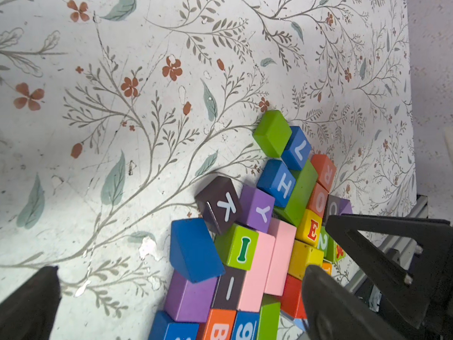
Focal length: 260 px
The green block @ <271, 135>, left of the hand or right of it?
right

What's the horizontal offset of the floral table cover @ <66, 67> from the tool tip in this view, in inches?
left by 2.9

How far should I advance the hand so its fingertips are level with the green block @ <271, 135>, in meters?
0.144

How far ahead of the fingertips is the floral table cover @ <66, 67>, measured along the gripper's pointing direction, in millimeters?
86

